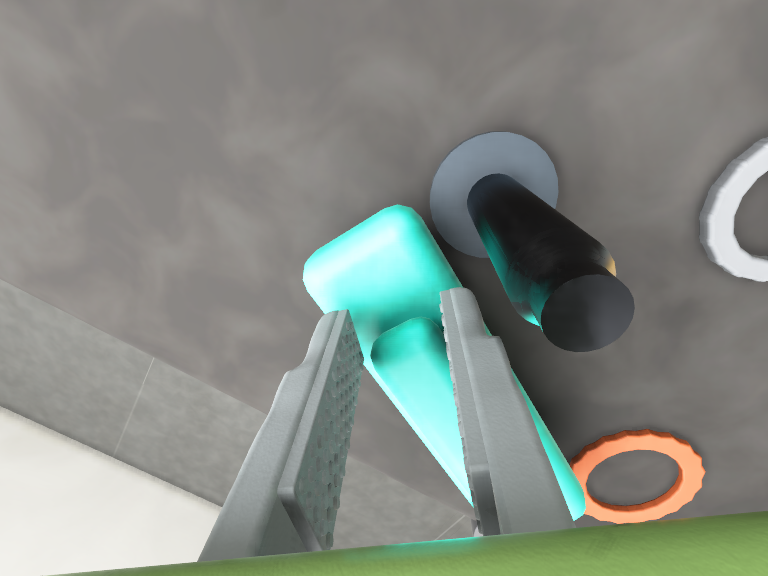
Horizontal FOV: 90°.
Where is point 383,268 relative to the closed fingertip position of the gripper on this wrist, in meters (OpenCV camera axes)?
(-0.007, -0.015, -0.010)

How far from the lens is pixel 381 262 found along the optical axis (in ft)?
0.44

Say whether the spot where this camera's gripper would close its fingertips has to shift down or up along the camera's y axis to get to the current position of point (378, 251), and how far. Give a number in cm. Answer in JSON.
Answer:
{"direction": "up", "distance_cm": 2.1}

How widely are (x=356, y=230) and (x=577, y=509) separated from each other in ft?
0.55

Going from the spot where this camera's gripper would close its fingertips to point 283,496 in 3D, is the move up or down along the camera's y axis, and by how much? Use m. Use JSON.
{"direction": "down", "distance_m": 0.030}

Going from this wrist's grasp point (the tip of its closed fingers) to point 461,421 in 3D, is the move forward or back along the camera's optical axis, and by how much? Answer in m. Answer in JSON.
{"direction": "back", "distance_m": 0.072}

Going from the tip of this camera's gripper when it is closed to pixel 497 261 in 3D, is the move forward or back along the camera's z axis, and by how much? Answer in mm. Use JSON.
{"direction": "back", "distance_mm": 51}

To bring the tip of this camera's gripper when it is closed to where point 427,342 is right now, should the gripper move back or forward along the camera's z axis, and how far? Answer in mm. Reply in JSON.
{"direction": "back", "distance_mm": 18}

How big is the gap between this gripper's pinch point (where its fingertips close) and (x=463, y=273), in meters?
0.05

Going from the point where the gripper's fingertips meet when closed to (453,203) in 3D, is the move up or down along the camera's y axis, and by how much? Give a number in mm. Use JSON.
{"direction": "up", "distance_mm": 43}

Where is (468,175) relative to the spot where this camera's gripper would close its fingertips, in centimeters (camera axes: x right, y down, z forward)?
(2.7, -5.3, 0.6)

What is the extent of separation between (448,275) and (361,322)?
1.46 inches

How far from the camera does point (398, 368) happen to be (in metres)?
0.13

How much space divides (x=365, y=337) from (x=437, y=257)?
0.04 meters

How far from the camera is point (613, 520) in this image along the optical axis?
234 millimetres

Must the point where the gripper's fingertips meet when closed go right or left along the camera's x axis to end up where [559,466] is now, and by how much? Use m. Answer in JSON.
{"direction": "right", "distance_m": 0.074}

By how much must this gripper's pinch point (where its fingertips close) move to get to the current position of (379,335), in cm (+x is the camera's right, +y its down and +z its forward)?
(-0.8, 1.0, 0.1)

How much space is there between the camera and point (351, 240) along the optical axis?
13.7 cm

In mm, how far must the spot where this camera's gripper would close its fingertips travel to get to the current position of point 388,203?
51

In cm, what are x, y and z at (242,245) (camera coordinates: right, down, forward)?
(-6.8, -2.0, 18.4)
